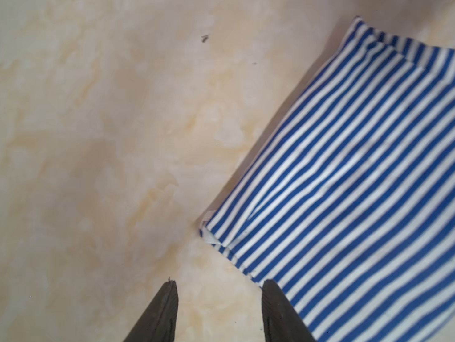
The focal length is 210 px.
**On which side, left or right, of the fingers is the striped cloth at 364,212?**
Looks like right.

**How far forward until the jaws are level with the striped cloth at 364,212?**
Approx. 8.3cm.

